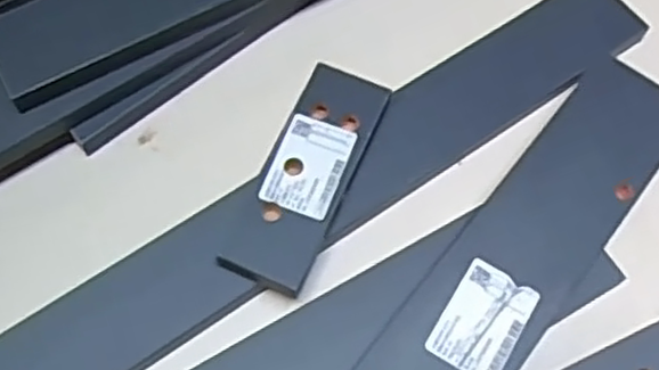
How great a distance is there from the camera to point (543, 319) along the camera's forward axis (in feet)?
1.42

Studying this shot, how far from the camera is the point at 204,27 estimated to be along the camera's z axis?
514 mm

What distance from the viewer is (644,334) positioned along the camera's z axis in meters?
0.45

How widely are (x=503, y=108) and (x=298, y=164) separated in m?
0.15

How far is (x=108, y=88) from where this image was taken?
19.78 inches

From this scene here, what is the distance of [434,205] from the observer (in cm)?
48.1

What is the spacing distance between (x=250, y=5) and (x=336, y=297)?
0.20 m

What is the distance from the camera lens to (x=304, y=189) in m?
0.46

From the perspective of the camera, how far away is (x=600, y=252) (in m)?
0.46

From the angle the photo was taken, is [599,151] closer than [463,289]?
No

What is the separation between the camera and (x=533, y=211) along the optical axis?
465mm

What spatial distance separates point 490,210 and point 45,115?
0.910ft

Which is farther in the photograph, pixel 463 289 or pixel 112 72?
pixel 112 72

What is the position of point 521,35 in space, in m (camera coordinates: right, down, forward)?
(0.129, -0.100, 0.534)

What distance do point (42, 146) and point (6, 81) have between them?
0.05m

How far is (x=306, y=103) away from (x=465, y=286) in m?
0.15

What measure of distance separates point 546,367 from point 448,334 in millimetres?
79

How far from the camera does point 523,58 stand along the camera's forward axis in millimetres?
528

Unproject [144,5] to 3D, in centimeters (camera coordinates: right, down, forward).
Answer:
(-12.7, -12.3, 53.7)

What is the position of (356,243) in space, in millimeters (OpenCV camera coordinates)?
(16, 35, 478)
